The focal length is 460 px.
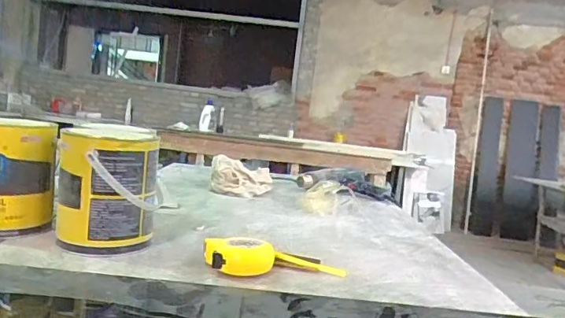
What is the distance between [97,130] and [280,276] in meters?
0.45

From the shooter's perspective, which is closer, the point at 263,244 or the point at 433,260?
the point at 263,244

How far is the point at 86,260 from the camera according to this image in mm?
631

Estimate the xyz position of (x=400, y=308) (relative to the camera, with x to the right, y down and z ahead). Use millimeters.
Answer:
(146, 185, 571)

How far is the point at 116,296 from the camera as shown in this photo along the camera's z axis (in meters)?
0.52

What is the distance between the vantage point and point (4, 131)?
640 millimetres

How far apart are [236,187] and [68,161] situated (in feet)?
1.96

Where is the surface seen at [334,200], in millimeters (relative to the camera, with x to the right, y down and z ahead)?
(120, 96, 1078)

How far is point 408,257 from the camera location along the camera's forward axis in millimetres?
819

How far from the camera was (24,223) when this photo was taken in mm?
689

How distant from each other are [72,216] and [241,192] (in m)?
0.58

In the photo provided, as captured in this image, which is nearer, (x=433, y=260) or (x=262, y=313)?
(x=262, y=313)

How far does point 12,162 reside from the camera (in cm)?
66.3

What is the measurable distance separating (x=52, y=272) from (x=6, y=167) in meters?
0.20

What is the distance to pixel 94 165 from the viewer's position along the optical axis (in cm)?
62.2

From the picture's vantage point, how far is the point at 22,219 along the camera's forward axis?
68.6 centimetres

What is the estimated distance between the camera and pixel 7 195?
0.67m

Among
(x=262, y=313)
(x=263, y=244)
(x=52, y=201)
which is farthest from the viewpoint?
(x=52, y=201)

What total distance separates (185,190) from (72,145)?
53.4cm

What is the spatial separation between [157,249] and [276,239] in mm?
232

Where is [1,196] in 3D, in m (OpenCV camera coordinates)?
(-0.402, 0.053, 0.661)

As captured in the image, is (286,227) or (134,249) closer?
(134,249)

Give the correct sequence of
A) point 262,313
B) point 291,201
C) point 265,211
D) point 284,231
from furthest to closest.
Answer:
point 291,201, point 265,211, point 284,231, point 262,313
